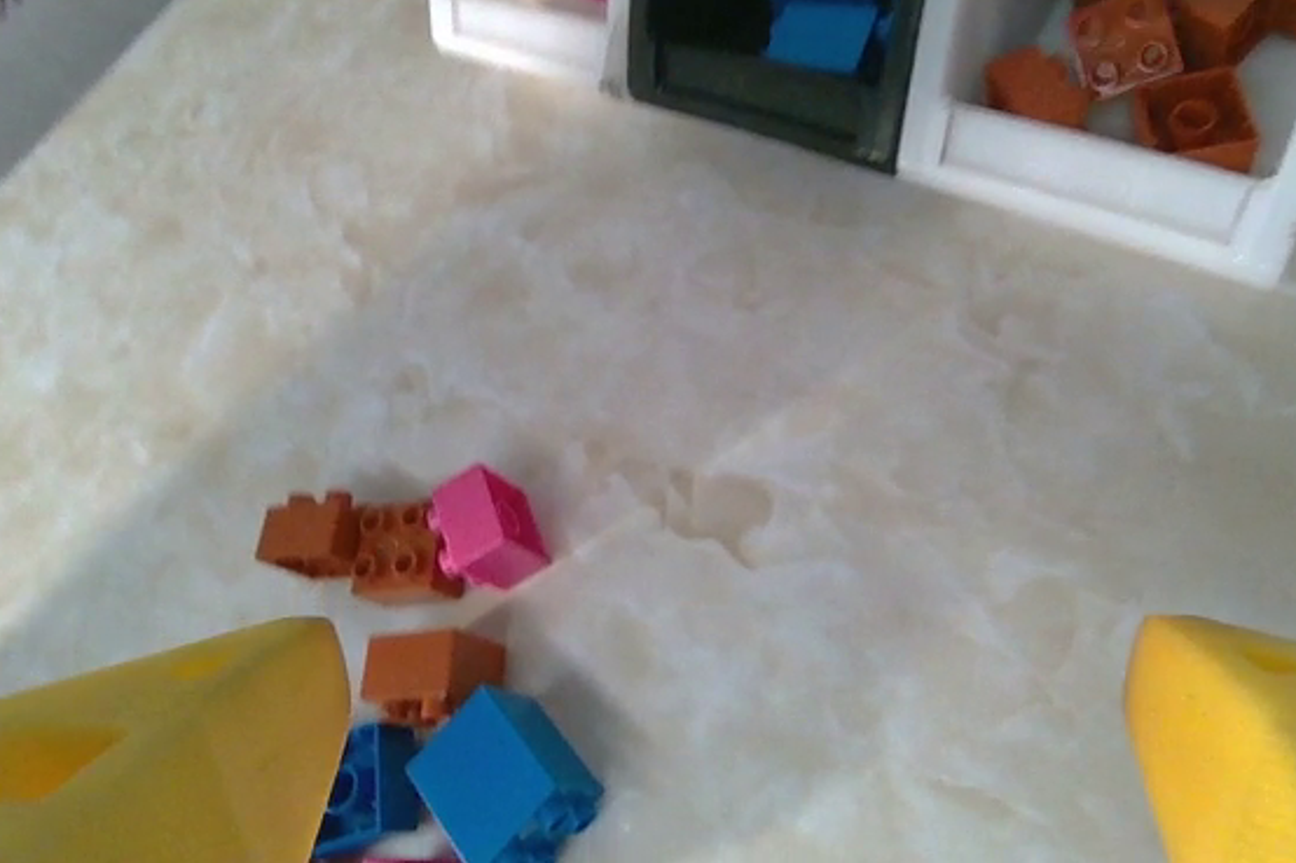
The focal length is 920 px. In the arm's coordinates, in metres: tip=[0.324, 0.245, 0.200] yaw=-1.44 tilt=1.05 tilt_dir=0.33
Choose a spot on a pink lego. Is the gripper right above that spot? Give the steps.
Pink lego: at (485, 527)
Going straight down, the gripper lands at: (954, 805)
Gap right in the image ≈ -0.134 m
Gap up in the image ≈ 0.080 m
Image right, in the arm's axes = (cos(yaw), sin(yaw)) = (cos(-1.44), sin(-1.44)) = (0.130, -0.991)
Image up, in the arm's axes = (-sin(yaw), cos(yaw)) = (0.991, 0.130)
Move = gap right × image right + gap up × image up = -0.134 × (0.130, -0.991) + 0.080 × (0.991, 0.130) = (0.062, 0.143) m
Goal = tip + move = (0.324, 0.245) + (0.062, 0.143) = (0.386, 0.388) m
Length of the move = √(0.062² + 0.143²) = 0.156 m
Lined up (within 0.02 m)? 0.156 ≥ 0.02, so no
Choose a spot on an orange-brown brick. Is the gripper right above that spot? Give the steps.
Orange-brown brick: at (396, 569)
Going straight down, the gripper lands at: (954, 805)
Gap right in the image ≈ -0.171 m
Gap up in the image ≈ 0.072 m
Image right, in the arm's axes = (cos(yaw), sin(yaw)) = (cos(-1.44), sin(-1.44)) = (0.130, -0.991)
Image up, in the arm's axes = (-sin(yaw), cos(yaw)) = (0.991, 0.130)
Move = gap right × image right + gap up × image up = -0.171 × (0.130, -0.991) + 0.072 × (0.991, 0.130) = (0.049, 0.179) m
Goal = tip + move = (0.324, 0.245) + (0.049, 0.179) = (0.373, 0.424) m
Length of the move = √(0.049² + 0.179²) = 0.186 m
Lined up (within 0.02 m)? 0.186 ≥ 0.02, so no
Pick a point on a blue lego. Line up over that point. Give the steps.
Blue lego: at (501, 779)
Going straight down, the gripper lands at: (954, 805)
Gap right in the image ≈ -0.119 m
Gap up in the image ≈ 0.007 m
Image right, in the arm's axes = (cos(yaw), sin(yaw)) = (cos(-1.44), sin(-1.44)) = (0.130, -0.991)
Image up, in the arm's axes = (-sin(yaw), cos(yaw)) = (0.991, 0.130)
Move = gap right × image right + gap up × image up = -0.119 × (0.130, -0.991) + 0.007 × (0.991, 0.130) = (-0.009, 0.119) m
Goal = tip + move = (0.324, 0.245) + (-0.009, 0.119) = (0.315, 0.364) m
Length of the move = √((-0.009)² + 0.119²) = 0.119 m
Lined up before the move (within 0.02 m)? 0.119 ≥ 0.02, so no
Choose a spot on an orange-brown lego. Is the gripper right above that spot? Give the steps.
Orange-brown lego: at (422, 674)
Going straight down, the gripper lands at: (954, 805)
Gap right in the image ≈ -0.150 m
Gap up in the image ≈ 0.036 m
Image right, in the arm's axes = (cos(yaw), sin(yaw)) = (cos(-1.44), sin(-1.44)) = (0.130, -0.991)
Image up, in the arm's axes = (-sin(yaw), cos(yaw)) = (0.991, 0.130)
Move = gap right × image right + gap up × image up = -0.150 × (0.130, -0.991) + 0.036 × (0.991, 0.130) = (0.016, 0.153) m
Goal = tip + move = (0.324, 0.245) + (0.016, 0.153) = (0.340, 0.398) m
Length of the move = √(0.016² + 0.153²) = 0.154 m
Lined up (within 0.02 m)? 0.154 ≥ 0.02, so no
